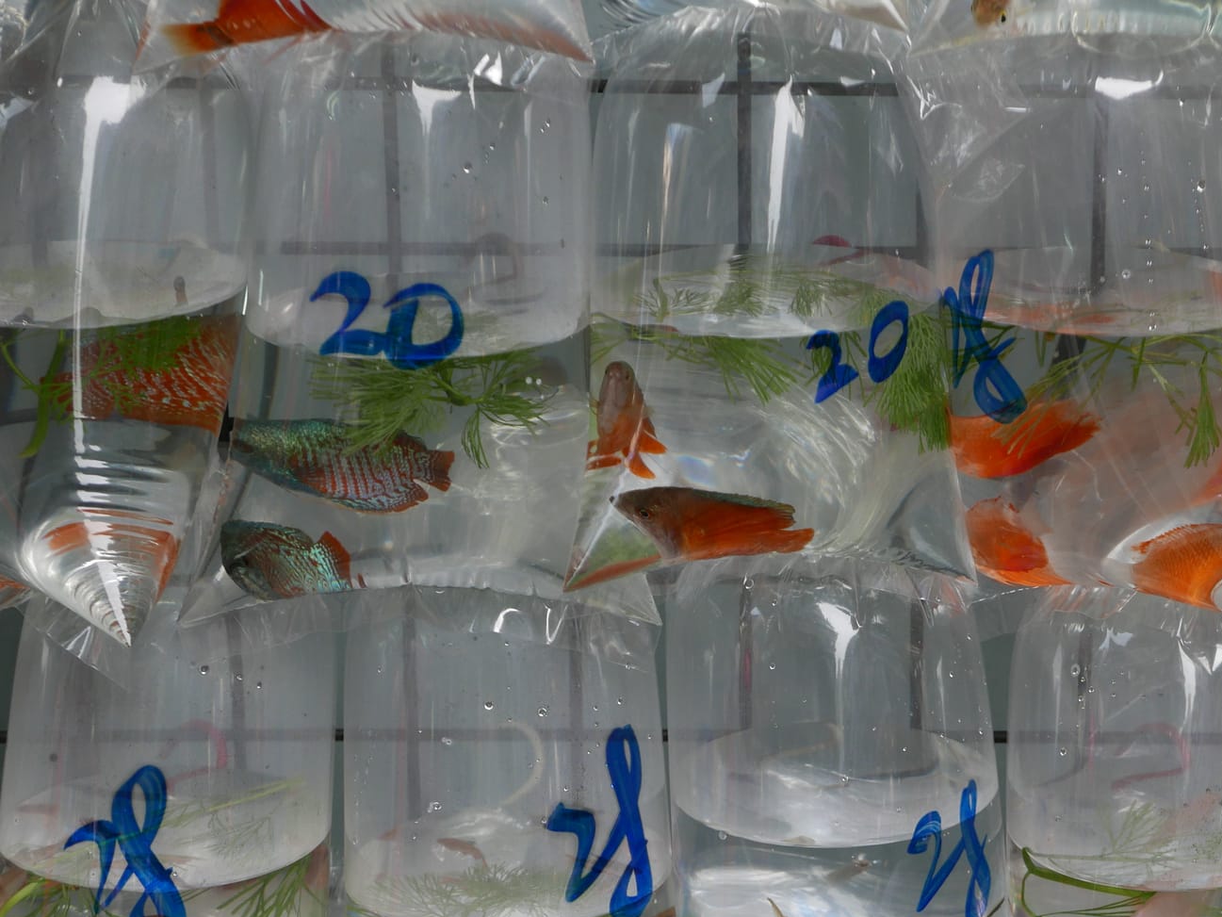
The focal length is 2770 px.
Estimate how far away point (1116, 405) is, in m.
1.024
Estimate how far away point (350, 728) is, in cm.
104.5
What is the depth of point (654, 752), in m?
1.064
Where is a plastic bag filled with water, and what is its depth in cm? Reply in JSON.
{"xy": [831, 844], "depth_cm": 102.9}
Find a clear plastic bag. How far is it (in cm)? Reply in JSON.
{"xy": [499, 873], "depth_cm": 103.5}
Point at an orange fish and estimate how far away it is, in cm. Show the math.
Location: (1018, 439)
Endpoints: (950, 450), (1097, 422)
Size in pixels = √((1097 − 950)² + (450 − 422)²) = 150 px
Real size ≈ 5.6 cm
Distance from the camera = focal length × real size / size in pixels = 2770 × 5.6 / 150 = 103.4 cm
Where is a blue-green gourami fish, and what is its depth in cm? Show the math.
Location: (341, 462)
Endpoints: (230, 441), (450, 483)
Size in pixels = √((450 − 230)² + (483 − 441)²) = 224 px
Real size ≈ 8.1 cm
Distance from the camera = focal length × real size / size in pixels = 2770 × 8.1 / 224 = 100.2 cm
